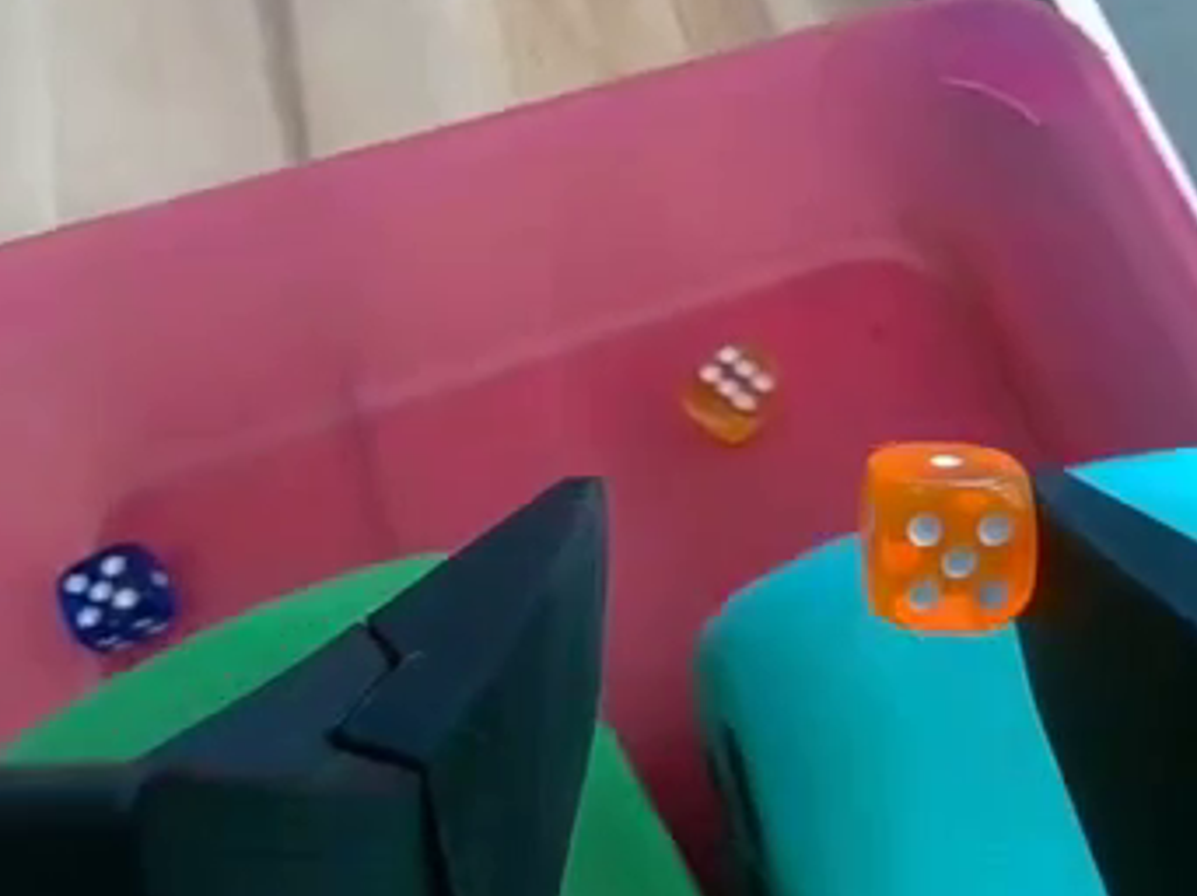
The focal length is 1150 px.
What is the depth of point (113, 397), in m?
0.178
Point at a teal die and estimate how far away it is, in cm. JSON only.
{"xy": [904, 768], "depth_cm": 11.4}
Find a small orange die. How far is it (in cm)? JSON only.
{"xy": [950, 537], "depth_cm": 9.9}
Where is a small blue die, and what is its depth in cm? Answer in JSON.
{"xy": [117, 593], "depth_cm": 18.3}
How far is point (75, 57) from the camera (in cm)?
23.8
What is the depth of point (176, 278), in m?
0.161
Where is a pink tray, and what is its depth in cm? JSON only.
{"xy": [484, 138], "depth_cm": 16.0}
